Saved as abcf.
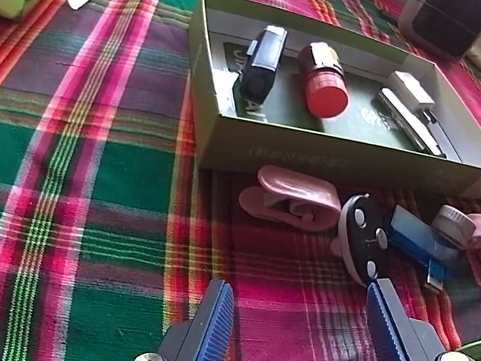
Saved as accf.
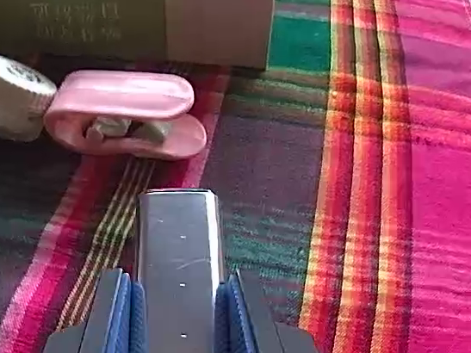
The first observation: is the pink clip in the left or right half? right
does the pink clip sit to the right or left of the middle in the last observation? left
